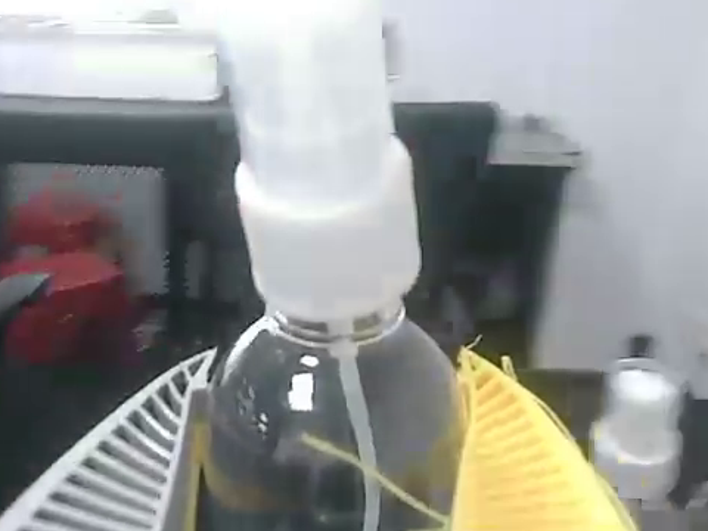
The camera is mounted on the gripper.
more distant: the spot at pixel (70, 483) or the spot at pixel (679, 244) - The spot at pixel (679, 244).
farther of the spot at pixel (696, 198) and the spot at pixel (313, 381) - The spot at pixel (696, 198).
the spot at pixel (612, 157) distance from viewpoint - 1.5 meters.
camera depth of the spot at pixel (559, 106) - 1.5 meters.
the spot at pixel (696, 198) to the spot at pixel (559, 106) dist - 0.4 meters.
